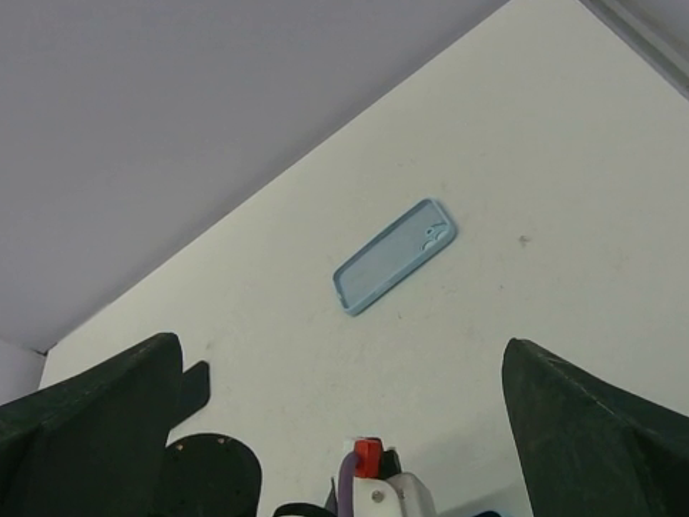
<question>Can you tell if the spot at pixel (666, 252) is closer to the camera than the spot at pixel (549, 227)? Answer yes or no.</question>
<answer>yes</answer>
<question>Checking: how far is the spot at pixel (160, 80) from my camera right now?</question>
<answer>approx. 31.0 inches</answer>
<question>Quick one: depth of the spot at pixel (448, 456)?</question>
<answer>approx. 17.9 inches</answer>
<question>From this vantage point, how far off is the spot at pixel (495, 149)?</question>
<answer>approx. 24.2 inches</answer>
<question>quick q: the spot at pixel (688, 153) under 30 inches from the cam? Answer yes or no.</question>
<answer>yes</answer>
<question>How far into the scene is the spot at pixel (430, 84), counting from the camera?</question>
<answer>approx. 29.9 inches</answer>
